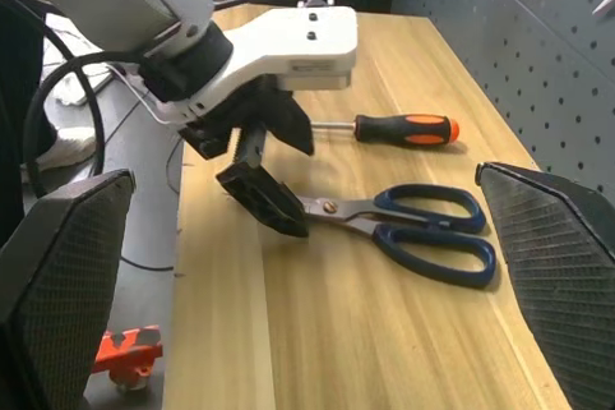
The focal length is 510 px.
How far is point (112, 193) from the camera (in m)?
0.094
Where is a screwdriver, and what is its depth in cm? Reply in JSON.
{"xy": [405, 129], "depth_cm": 38.8}
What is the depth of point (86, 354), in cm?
7.8
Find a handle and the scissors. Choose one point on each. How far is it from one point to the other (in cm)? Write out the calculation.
Handle: at (388, 236), depth ≈ 30.9 cm
Scissors: at (434, 227), depth ≈ 32.2 cm
Offset in the image plane ≈ 3.3 cm
Depth offset = 32.2 − 30.9 = 1.3 cm
Straight-line distance = √(offset in the image plane² + depth offset²) = √(3.3² + 1.3²) = 3.5 cm
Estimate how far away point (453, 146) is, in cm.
40.3
